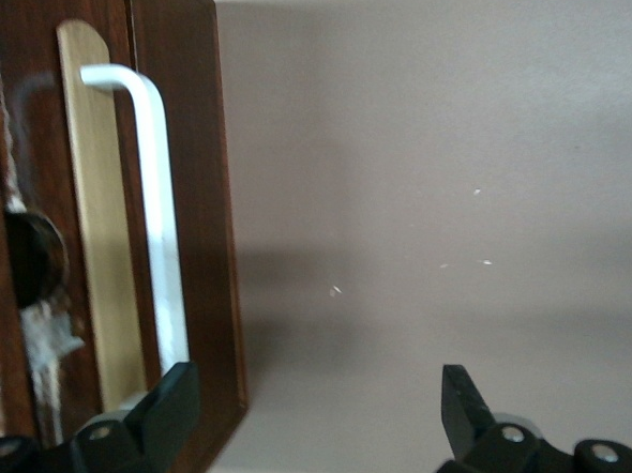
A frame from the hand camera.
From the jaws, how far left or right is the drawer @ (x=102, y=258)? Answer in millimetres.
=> left: 102 mm
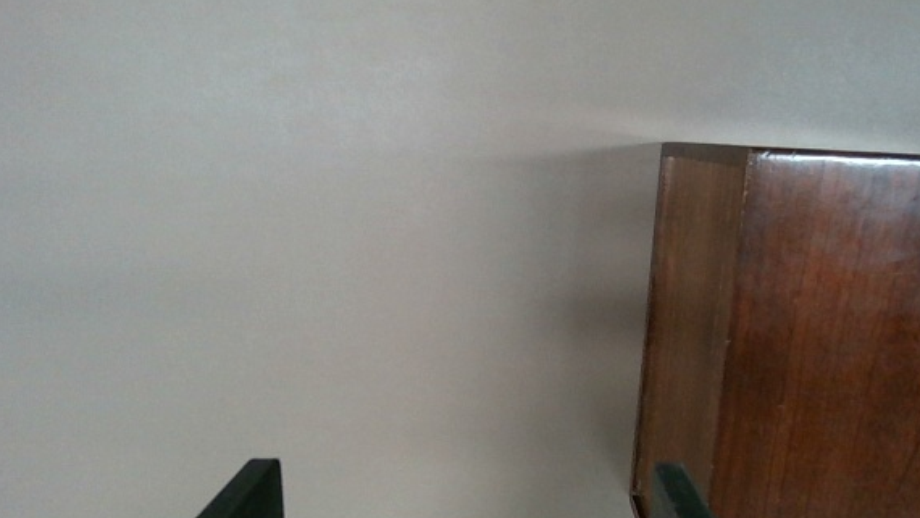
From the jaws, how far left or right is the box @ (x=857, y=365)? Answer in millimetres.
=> right: 220 mm
